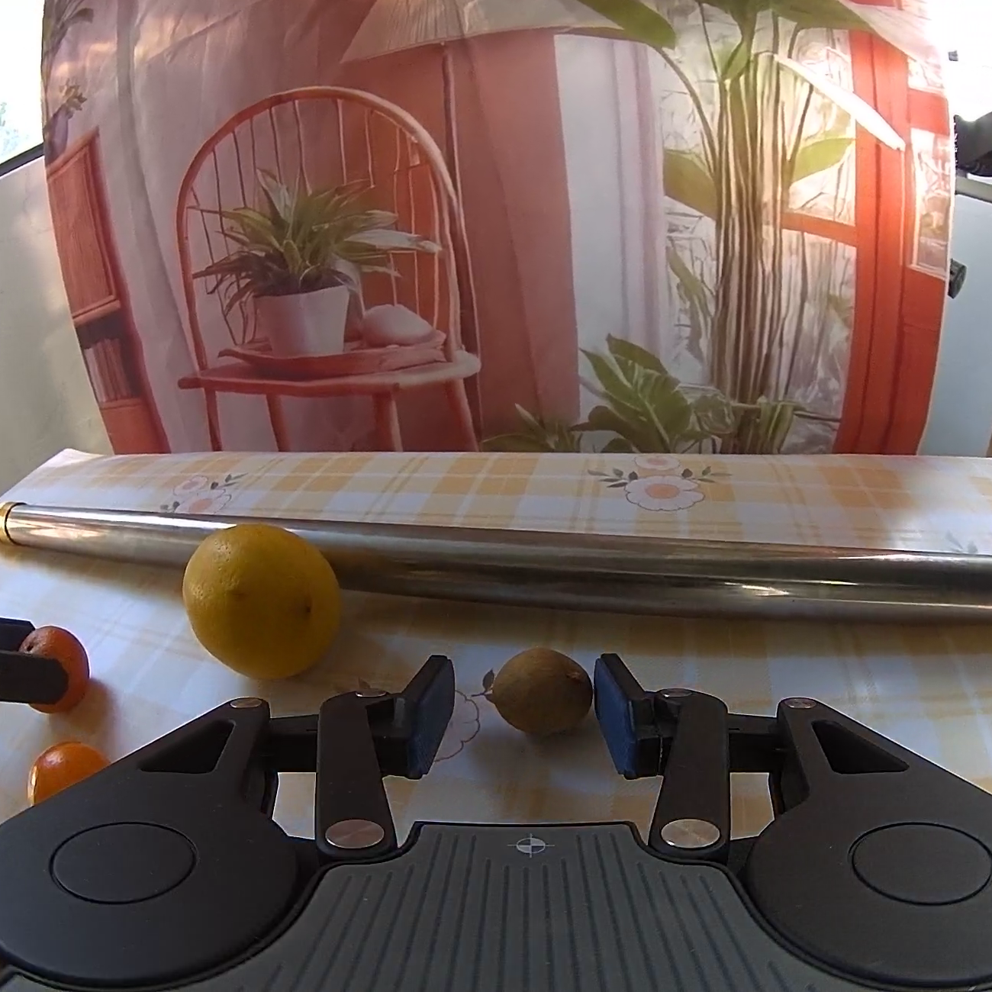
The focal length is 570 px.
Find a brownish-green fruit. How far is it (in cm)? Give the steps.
Pixel: (539, 690)
Edge pixels: (504, 664), (580, 721)
Size in pixels = sqrt((580 - 504)^2 + (721 - 664)^2) = 95 px
Real size: about 2.7 cm
Distance from the camera = focal length * real size / size in pixels = 570 * 2.7 / 95 = 16.2 cm
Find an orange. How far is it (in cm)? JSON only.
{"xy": [69, 762], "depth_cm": 12.1}
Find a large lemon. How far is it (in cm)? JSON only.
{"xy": [259, 594], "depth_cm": 16.5}
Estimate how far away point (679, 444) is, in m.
0.595
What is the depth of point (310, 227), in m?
0.550
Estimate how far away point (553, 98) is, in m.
0.423
